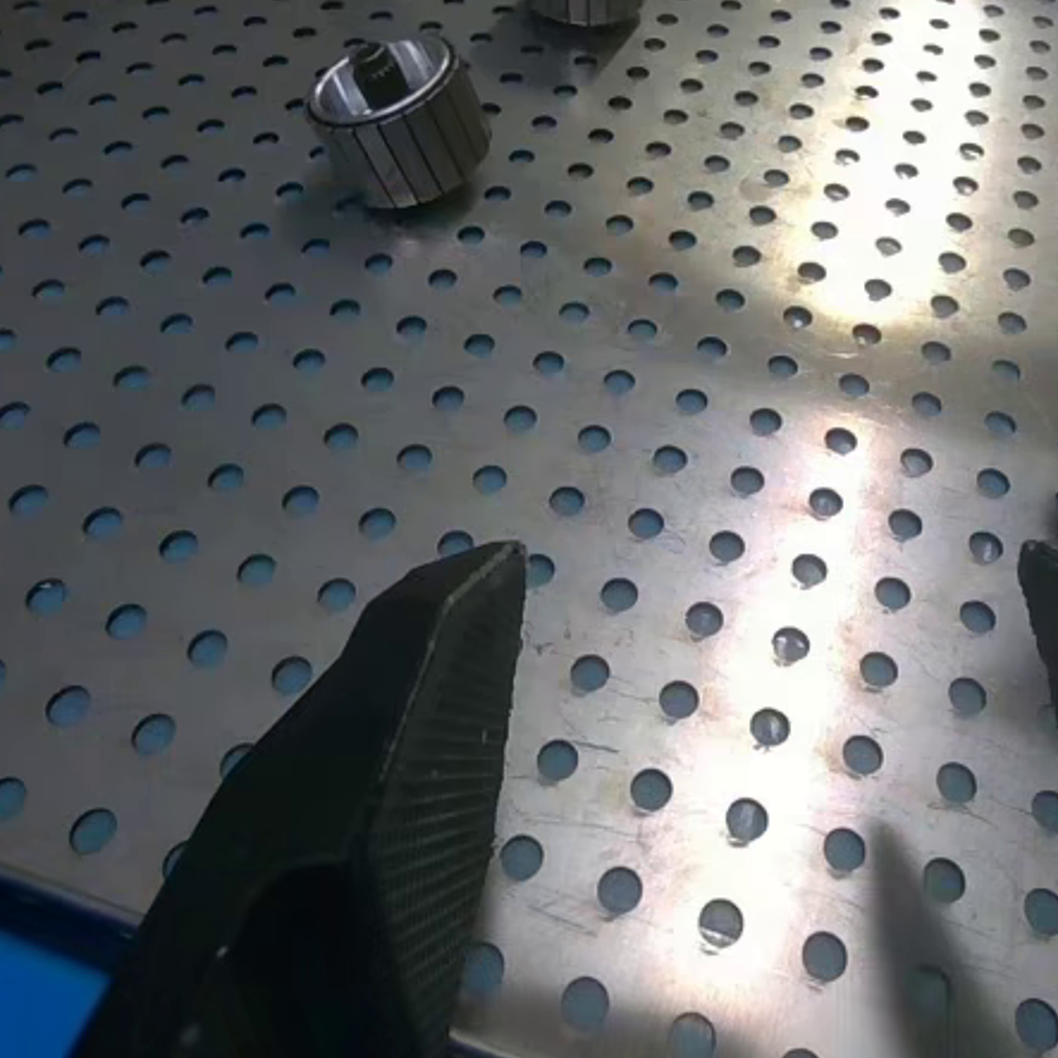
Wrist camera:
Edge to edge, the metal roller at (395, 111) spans 1.3 in.
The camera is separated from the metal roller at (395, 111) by 7.4 in.
